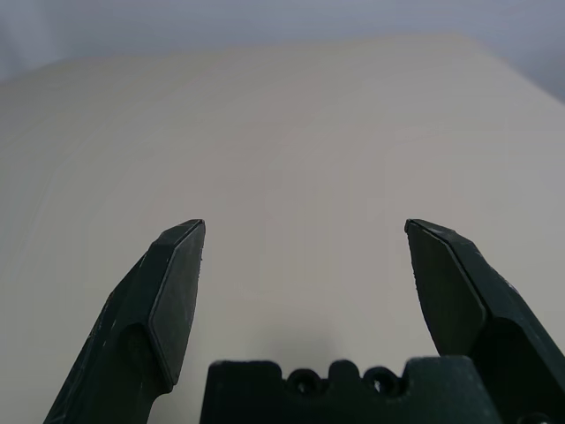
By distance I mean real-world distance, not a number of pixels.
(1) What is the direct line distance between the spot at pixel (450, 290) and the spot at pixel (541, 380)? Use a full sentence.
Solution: The distance of the spot at pixel (450, 290) from the spot at pixel (541, 380) is about 3 centimetres.
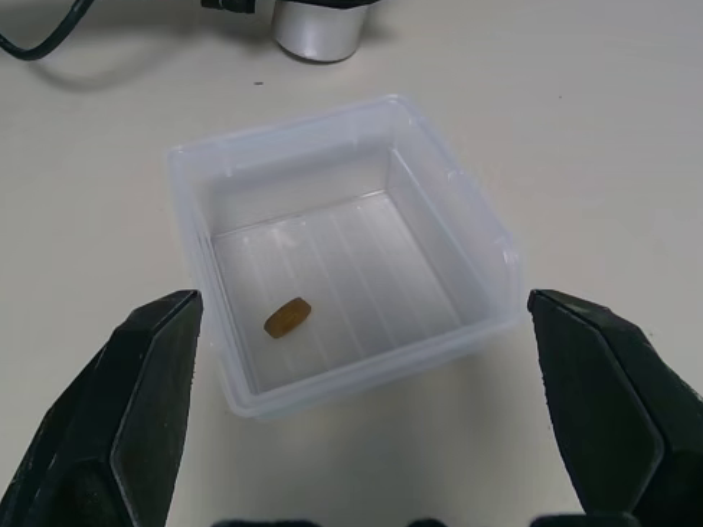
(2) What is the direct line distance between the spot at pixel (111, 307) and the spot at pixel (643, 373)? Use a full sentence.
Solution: The distance of the spot at pixel (111, 307) from the spot at pixel (643, 373) is about 19 centimetres.
